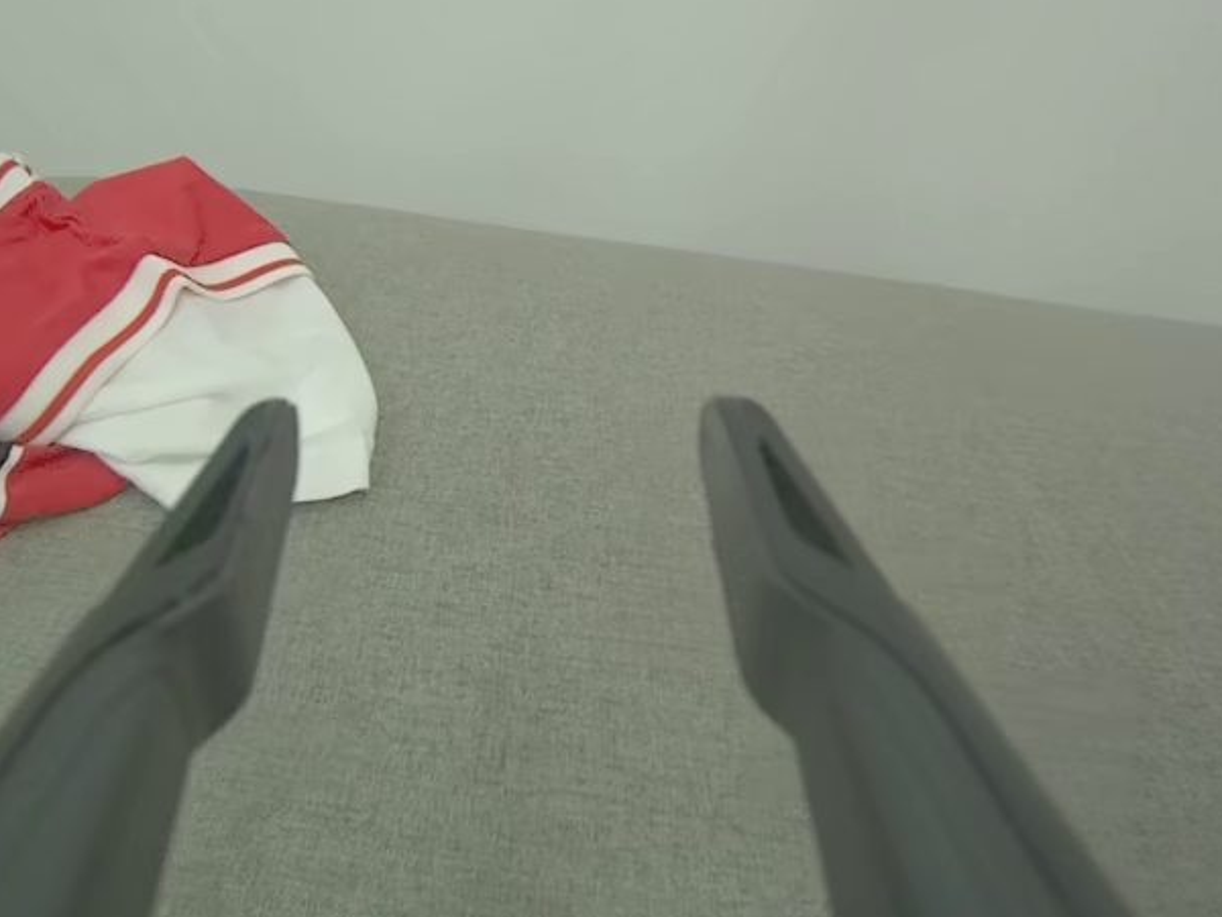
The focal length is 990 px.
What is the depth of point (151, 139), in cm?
67.5
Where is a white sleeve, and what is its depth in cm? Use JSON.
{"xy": [253, 347], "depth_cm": 32.6}
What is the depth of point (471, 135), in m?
0.657
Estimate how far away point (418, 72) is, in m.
0.640
